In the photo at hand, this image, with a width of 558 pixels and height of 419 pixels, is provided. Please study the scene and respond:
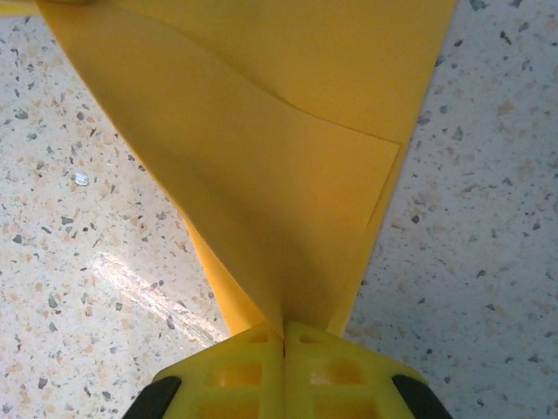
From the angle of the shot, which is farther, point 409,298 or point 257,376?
point 409,298

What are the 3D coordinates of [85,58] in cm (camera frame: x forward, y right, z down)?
(10.6, -6.1, -4.9)

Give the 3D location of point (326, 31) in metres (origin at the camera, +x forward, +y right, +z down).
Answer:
(0.095, 0.013, -0.051)

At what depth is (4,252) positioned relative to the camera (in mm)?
108

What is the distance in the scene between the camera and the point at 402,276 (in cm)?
9.3

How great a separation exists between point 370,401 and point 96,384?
0.283 feet

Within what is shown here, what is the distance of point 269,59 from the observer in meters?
0.10

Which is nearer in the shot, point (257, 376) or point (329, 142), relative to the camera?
point (257, 376)

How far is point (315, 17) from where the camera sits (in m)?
0.10

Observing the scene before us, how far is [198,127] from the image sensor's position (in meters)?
0.10

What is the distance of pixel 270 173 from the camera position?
0.10 metres

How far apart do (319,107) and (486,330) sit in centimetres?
7.5

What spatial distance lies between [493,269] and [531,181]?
2.5 centimetres

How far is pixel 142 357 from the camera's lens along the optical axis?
0.10 metres

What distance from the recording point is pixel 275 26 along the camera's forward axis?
97mm

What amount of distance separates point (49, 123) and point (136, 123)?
30 millimetres
